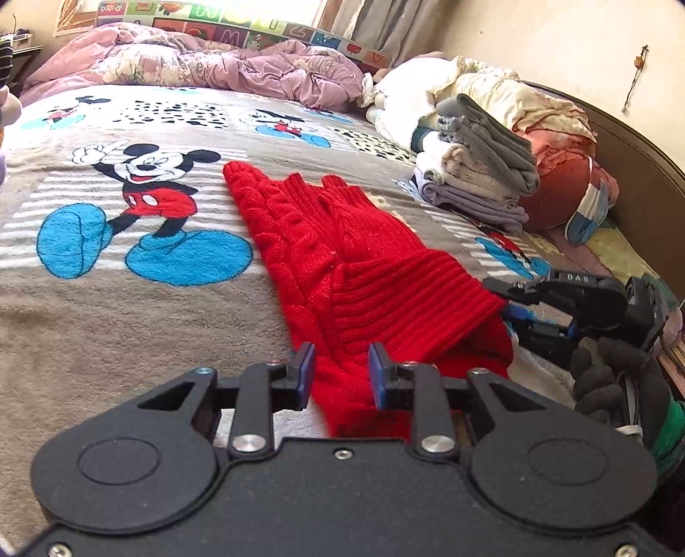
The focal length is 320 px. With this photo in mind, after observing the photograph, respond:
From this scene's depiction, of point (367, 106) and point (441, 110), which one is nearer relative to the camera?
point (441, 110)

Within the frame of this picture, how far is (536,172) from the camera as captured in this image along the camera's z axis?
0.596 metres

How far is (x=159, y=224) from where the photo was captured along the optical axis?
10.62 inches

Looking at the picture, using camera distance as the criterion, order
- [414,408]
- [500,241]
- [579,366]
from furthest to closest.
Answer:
1. [500,241]
2. [579,366]
3. [414,408]

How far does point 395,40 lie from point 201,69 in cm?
119.6

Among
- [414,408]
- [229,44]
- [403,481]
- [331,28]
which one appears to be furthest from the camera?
[331,28]

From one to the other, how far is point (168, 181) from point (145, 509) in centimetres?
39.4

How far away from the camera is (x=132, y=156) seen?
38.0cm

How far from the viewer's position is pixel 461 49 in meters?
1.532

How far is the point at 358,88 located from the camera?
53.59 inches

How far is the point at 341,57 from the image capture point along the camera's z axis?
1368mm

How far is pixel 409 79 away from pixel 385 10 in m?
0.808

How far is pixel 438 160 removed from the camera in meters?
0.605

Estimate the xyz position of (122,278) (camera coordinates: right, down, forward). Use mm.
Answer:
(-170, 2, 202)

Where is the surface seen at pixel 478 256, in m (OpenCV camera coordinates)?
(0.211, -0.031, 0.473)

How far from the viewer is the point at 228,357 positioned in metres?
0.191

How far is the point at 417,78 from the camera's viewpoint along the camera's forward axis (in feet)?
3.470

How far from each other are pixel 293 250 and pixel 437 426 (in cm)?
22.3

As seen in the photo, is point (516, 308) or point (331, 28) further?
point (331, 28)

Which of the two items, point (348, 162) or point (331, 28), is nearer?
point (348, 162)

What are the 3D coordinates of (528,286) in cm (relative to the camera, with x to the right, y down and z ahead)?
(17.2, 1.0, 26.2)

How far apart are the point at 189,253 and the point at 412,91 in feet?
3.675

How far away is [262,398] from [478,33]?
7.142 ft
